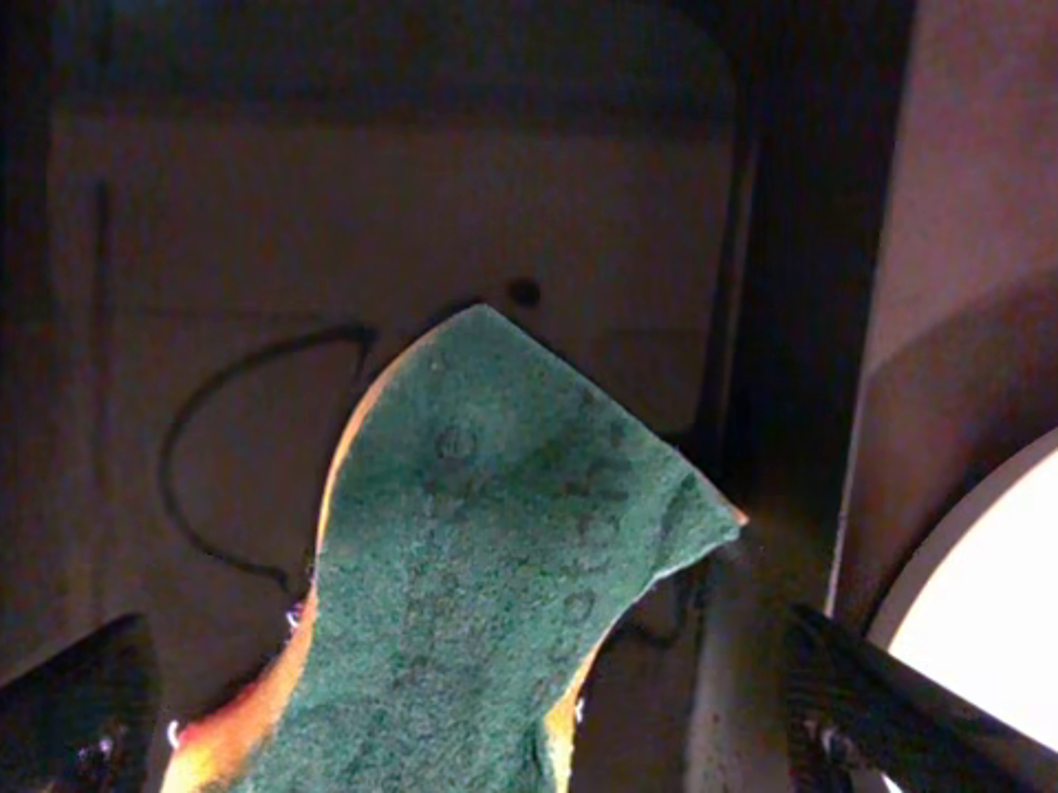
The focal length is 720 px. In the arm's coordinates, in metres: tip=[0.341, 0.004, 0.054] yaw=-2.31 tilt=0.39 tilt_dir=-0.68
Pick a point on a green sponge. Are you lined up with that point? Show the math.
Green sponge: pixel (492, 549)
Spot straight below the gripper: (472, 569)
Offset right in the picture ≈ 0.004 m
Offset up in the picture ≈ 0.003 m
Picture right, in the arm's axes = (cos(yaw), sin(yaw)) = (cos(-2.31), sin(-2.31)) = (-0.674, -0.739)
Picture up, in the arm's axes = (-sin(yaw), cos(yaw)) = (0.739, -0.674)
Move = offset right × picture right + offset up × picture up = 0.004 × (-0.674, -0.739) + 0.003 × (0.739, -0.674) = (0.000, -0.005) m
Target = tip + move = (0.341, 0.004) + (0.000, -0.005) = (0.341, -0.001) m
Distance to move = √(0.000² + (-0.005)²) = 0.005 m
Lined up (within 0.02 m)? 0.005 < 0.02, so yes
